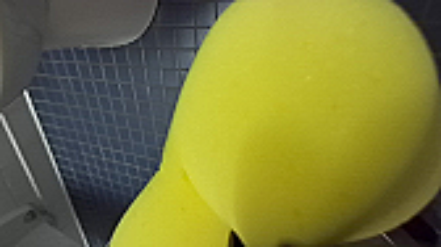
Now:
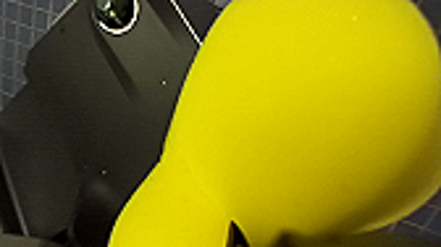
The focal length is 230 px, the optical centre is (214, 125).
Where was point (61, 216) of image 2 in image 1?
out of view
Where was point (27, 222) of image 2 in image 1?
out of view
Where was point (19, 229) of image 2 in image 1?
out of view
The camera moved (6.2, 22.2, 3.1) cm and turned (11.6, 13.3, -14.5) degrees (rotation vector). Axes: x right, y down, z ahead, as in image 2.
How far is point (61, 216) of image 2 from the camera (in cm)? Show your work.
In image 1: out of view, so can't triangulate
Depth: about 34.6 cm
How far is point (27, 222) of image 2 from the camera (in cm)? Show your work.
In image 1: out of view, so can't triangulate
Depth: about 37.4 cm
